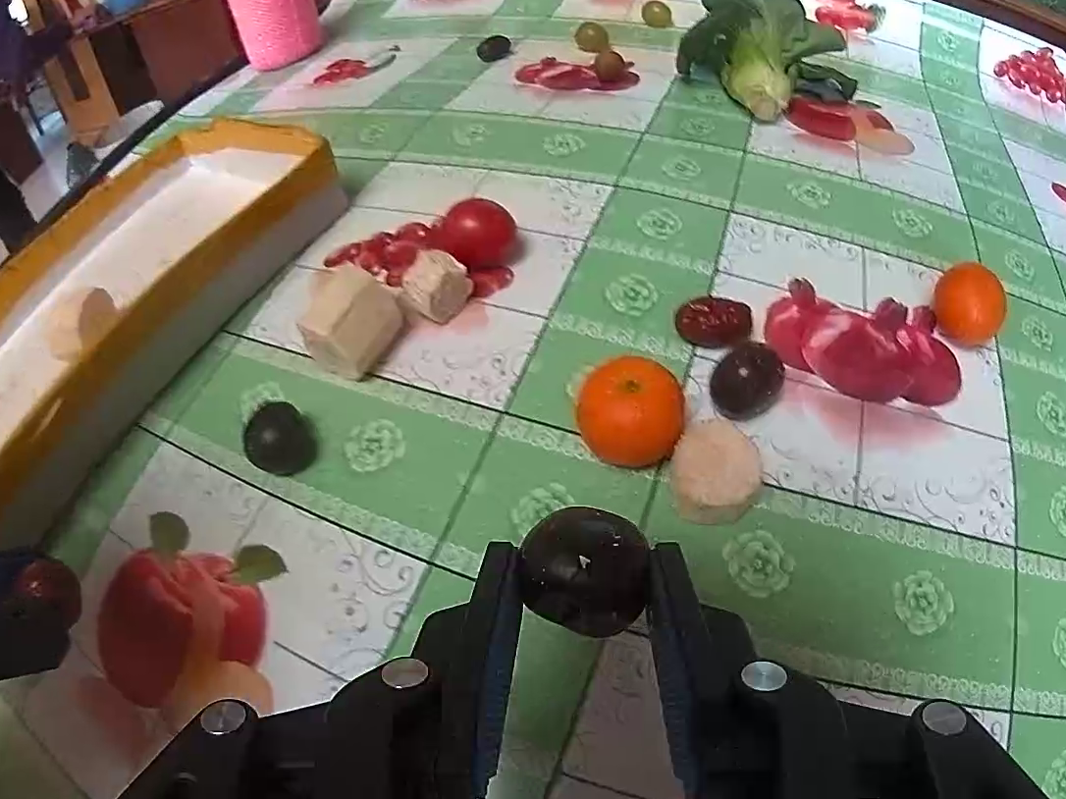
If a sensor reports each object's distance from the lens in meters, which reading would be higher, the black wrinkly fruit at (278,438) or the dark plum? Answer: the black wrinkly fruit
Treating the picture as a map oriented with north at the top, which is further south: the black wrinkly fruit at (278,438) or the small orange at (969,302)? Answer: the black wrinkly fruit
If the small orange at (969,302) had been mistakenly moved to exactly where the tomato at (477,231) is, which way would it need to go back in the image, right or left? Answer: right
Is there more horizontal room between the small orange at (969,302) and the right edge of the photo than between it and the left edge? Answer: no
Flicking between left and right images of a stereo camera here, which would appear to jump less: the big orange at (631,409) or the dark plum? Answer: the big orange
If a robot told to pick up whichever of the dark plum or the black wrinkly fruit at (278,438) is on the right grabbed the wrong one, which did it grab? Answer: the black wrinkly fruit
